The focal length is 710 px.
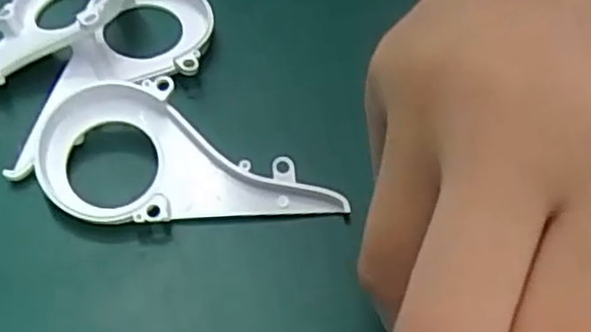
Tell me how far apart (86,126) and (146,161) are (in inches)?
0.87

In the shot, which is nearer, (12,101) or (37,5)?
(12,101)

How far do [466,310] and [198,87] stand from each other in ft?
0.50

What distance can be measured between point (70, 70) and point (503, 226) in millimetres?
174

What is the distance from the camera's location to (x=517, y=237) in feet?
0.39

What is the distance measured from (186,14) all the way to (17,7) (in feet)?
0.20

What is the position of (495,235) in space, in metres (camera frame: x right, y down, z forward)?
(0.033, 0.011, 0.119)

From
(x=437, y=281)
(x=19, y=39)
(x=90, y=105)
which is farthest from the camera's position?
(x=19, y=39)

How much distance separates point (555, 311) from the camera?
117 mm

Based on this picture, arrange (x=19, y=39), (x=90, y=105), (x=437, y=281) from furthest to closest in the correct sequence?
(x=19, y=39)
(x=90, y=105)
(x=437, y=281)

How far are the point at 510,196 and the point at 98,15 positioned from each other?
16.0 cm

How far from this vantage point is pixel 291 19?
304 mm

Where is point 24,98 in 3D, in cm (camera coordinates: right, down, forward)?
(-9.3, -2.3, 24.0)

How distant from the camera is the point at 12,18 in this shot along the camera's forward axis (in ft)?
0.81

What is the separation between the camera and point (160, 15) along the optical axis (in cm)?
26.6

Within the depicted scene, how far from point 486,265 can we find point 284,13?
20.1 centimetres

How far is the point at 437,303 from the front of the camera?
0.12 m

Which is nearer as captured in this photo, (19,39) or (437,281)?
(437,281)

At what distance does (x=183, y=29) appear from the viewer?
10.36 inches

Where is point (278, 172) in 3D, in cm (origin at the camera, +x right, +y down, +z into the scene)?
(-0.6, 0.2, 22.1)

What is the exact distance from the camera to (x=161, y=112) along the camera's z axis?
22.5 centimetres

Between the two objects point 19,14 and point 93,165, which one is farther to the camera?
point 19,14

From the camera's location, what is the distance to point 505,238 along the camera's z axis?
11.9cm
